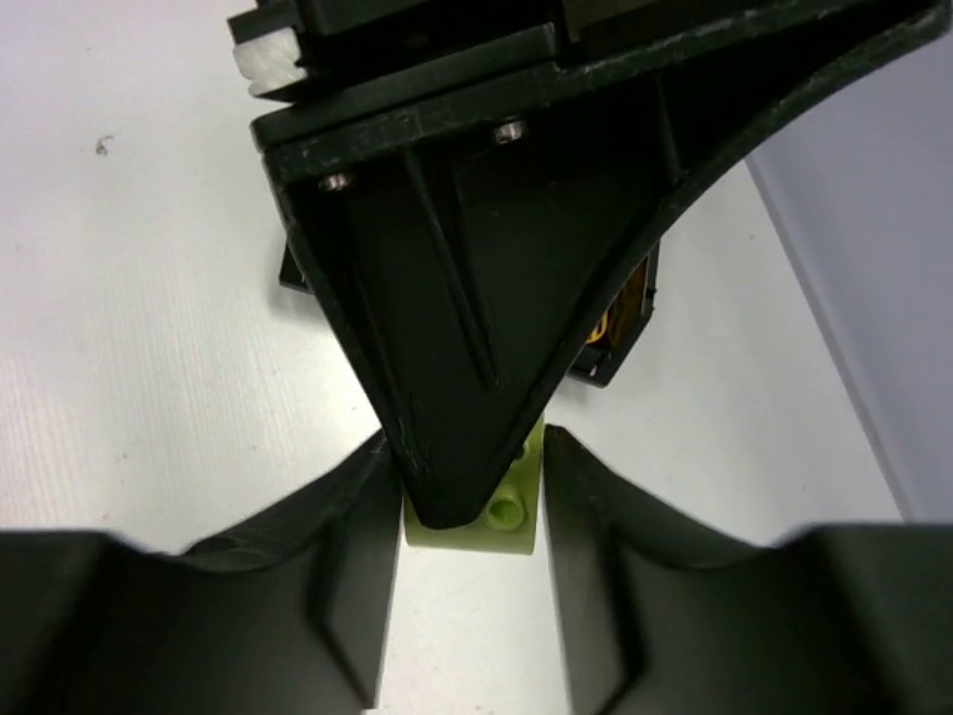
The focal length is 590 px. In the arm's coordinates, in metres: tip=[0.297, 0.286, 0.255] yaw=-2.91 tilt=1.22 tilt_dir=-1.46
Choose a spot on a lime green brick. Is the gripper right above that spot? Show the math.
Lime green brick: at (504, 529)
Spot straight below the gripper: (471, 437)
Error right in the picture ≈ 0.007 m
Error up in the picture ≈ -0.023 m
Picture right, in the arm's axes = (cos(yaw), sin(yaw)) = (cos(-2.91), sin(-2.91)) = (-0.973, -0.230)
Picture up, in the arm's axes = (-sin(yaw), cos(yaw)) = (0.230, -0.973)
Move = error right · picture right + error up · picture up = 0.007 · (-0.973, -0.230) + (-0.023) · (0.230, -0.973) = (-0.012, 0.021) m
Target = tip + move = (0.297, 0.286) + (-0.012, 0.021) = (0.285, 0.307) m
Length of the move = √((-0.012)² + 0.021²) = 0.024 m
Lined up (within 0.02 m)? 0.024 ≥ 0.02, so no
